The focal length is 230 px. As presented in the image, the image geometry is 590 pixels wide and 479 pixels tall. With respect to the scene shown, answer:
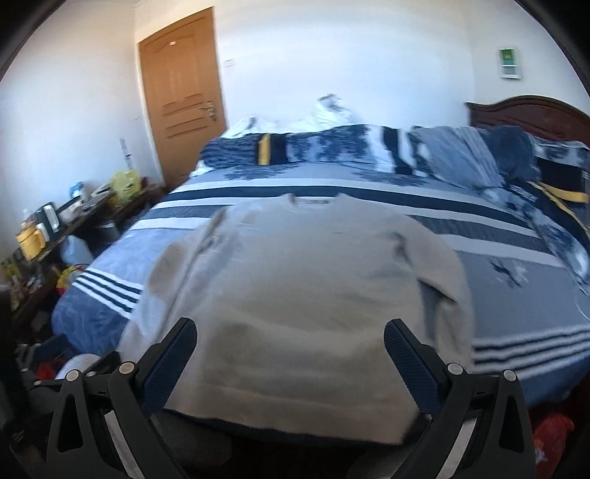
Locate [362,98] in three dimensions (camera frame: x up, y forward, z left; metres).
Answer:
(1.292, 1.500, -0.598)

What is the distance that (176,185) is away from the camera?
92.88 inches

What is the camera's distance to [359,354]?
261 mm

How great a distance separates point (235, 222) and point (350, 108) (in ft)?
5.414

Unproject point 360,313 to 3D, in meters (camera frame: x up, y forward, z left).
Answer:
(-0.085, 0.304, -0.099)

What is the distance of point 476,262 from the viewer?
15.11 inches

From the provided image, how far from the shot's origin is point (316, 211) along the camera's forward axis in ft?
1.883

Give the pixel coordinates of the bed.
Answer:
[516,265]

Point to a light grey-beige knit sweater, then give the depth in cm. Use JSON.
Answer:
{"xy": [306, 294], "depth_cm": 33.8}

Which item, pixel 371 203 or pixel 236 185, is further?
pixel 236 185

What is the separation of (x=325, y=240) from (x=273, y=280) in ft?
0.484

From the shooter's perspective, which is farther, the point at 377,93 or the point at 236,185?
the point at 377,93

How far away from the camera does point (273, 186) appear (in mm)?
803

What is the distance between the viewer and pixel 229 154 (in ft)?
3.541

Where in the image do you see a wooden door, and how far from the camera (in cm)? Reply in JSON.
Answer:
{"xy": [180, 91], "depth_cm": 165.7}

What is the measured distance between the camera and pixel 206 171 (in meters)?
1.162

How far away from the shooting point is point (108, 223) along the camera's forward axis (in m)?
1.249

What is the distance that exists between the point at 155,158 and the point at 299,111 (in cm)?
170.4

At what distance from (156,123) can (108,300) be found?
239.2 cm

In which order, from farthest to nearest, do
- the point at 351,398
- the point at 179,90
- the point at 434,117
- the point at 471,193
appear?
the point at 179,90 > the point at 434,117 > the point at 471,193 > the point at 351,398
